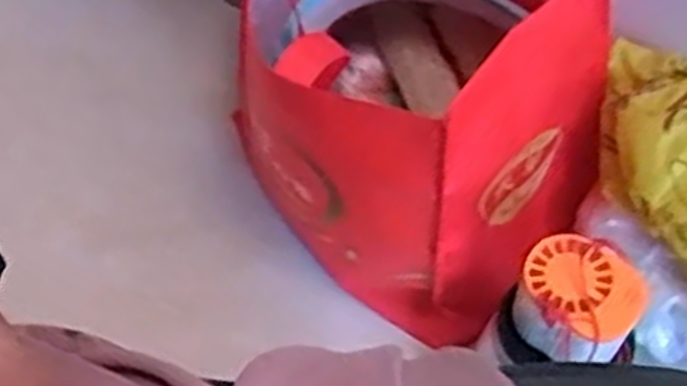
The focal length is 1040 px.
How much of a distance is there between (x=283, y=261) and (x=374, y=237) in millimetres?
149

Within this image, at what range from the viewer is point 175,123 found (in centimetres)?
92.5

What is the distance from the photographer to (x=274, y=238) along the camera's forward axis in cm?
83.8

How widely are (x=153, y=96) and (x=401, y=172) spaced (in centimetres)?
41.4

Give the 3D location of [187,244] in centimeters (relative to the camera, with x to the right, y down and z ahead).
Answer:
(-12.8, 4.2, 85.4)

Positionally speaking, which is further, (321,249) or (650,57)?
(321,249)

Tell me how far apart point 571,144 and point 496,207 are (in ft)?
0.245

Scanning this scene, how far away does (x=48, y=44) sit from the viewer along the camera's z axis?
100.6 centimetres

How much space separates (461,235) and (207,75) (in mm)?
379

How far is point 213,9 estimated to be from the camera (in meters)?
1.020

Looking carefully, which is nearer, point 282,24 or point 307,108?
point 307,108

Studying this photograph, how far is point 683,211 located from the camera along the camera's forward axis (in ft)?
2.013

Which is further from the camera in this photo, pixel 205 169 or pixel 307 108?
pixel 205 169

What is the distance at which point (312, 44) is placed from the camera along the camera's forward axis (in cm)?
60.4

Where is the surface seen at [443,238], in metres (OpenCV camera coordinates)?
(0.061, 0.028, 0.643)

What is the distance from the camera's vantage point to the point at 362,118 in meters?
0.580

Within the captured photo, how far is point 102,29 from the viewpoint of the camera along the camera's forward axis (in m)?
1.021

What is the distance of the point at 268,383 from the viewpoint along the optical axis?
29.7cm

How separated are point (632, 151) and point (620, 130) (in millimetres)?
15

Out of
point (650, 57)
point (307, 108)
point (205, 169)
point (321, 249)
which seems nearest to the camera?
point (307, 108)

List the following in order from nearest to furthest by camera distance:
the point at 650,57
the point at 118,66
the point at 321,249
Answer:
1. the point at 650,57
2. the point at 321,249
3. the point at 118,66

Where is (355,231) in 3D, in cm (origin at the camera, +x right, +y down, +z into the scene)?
(0.8, 2.6, 70.3)

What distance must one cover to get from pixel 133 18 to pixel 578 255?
1.891 ft
